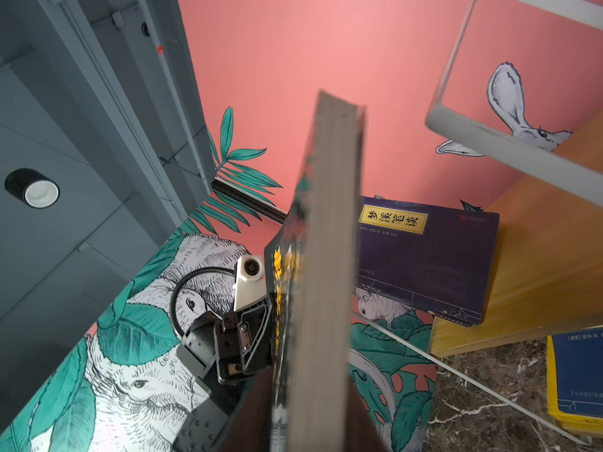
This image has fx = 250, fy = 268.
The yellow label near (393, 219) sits three hundred millimetres from the gripper's fingertips.
